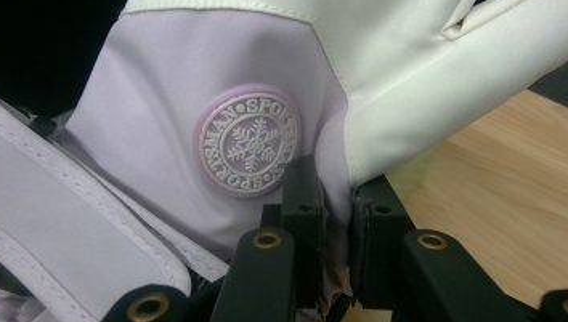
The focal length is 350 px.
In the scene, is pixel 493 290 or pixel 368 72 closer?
pixel 493 290

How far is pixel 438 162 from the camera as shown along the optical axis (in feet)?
1.045

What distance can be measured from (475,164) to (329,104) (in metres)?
0.274

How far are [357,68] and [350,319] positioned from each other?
0.207m

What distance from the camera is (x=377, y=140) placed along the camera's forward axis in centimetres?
8.8

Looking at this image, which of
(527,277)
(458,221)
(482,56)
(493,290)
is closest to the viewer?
(493,290)

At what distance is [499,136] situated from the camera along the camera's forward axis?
33.0 cm

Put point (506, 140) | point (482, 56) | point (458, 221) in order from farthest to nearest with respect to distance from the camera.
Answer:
point (506, 140)
point (458, 221)
point (482, 56)

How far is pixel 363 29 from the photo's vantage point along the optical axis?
87 mm

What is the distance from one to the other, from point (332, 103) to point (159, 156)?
4.9cm

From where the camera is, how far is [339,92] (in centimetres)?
9.3

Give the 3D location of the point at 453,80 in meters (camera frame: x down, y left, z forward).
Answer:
(-0.019, -0.041, 0.083)

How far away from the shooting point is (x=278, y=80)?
0.295 feet

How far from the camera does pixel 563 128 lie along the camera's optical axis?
0.328 m

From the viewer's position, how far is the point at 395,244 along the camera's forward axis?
0.078m

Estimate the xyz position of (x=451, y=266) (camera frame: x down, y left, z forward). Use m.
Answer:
(0.019, -0.031, 0.062)

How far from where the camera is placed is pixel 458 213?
11.21 inches

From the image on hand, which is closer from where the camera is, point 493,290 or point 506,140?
point 493,290

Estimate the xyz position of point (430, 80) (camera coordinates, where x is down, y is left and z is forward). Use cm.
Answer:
(-1.9, -3.6, 8.4)

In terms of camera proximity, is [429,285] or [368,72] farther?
[368,72]

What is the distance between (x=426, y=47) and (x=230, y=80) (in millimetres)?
49

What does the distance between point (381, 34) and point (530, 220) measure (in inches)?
10.60
